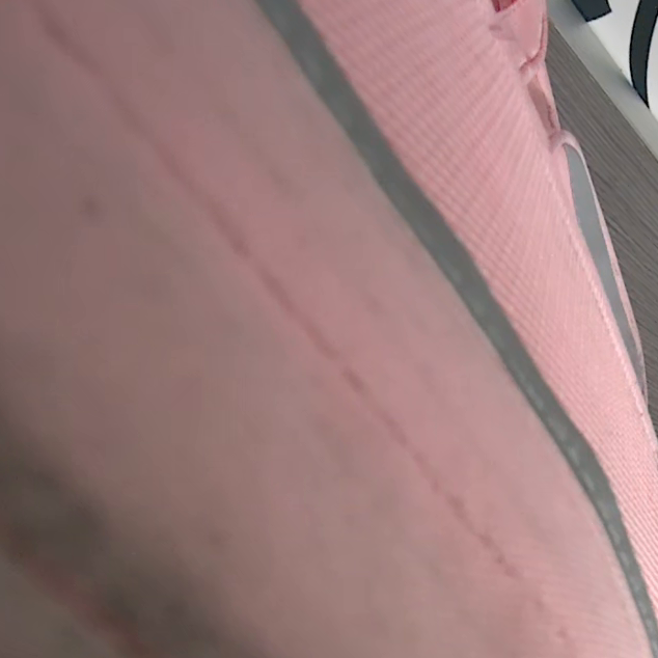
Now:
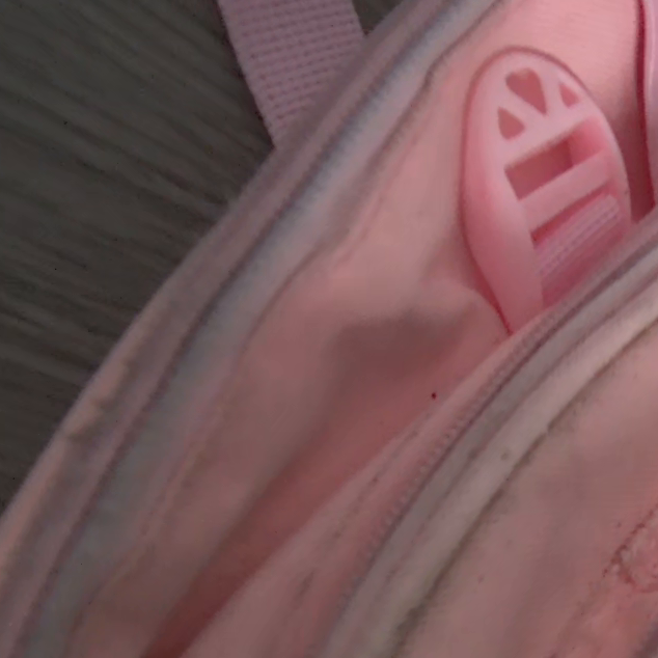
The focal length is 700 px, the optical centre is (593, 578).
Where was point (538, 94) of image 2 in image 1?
out of view
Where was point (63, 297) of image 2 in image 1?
out of view
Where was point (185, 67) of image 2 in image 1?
out of view
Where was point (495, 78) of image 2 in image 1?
out of view
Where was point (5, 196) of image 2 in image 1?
out of view
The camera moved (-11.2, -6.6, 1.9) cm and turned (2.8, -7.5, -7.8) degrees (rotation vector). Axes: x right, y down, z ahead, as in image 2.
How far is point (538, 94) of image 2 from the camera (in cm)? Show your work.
Same point in image 1: out of view, so can't triangulate
Depth ≈ 10.0 cm
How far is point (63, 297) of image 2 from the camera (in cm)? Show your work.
Same point in image 1: out of view, so can't triangulate
Depth ≈ 10.1 cm
